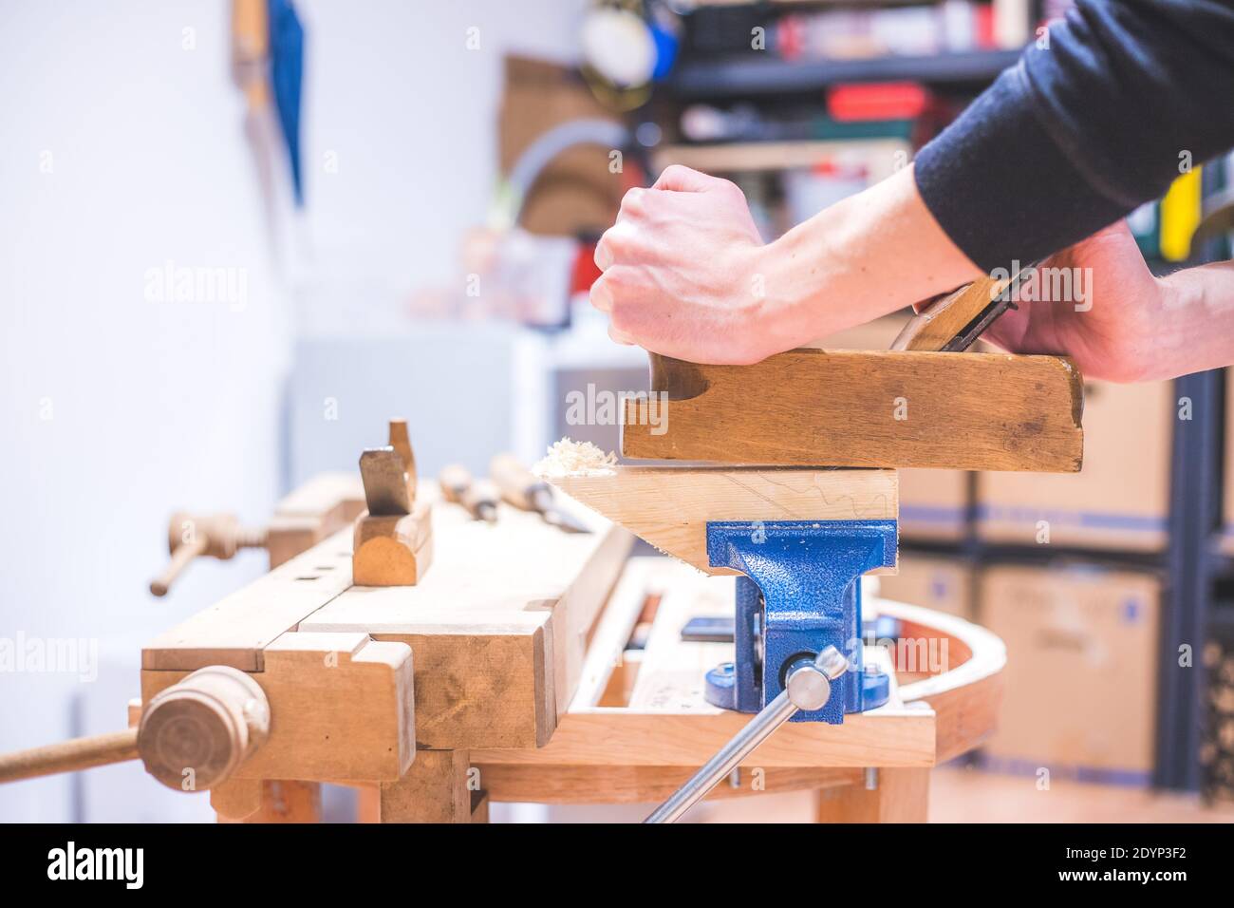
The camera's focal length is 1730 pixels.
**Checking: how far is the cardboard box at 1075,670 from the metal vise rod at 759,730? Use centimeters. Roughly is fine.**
151 centimeters

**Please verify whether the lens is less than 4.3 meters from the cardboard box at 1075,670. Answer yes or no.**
yes

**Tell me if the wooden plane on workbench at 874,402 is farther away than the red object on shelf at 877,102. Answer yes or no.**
no

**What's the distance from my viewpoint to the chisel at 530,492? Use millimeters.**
1397 millimeters

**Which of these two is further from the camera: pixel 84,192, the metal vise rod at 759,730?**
pixel 84,192

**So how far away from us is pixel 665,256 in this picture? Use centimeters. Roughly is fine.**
106 centimeters

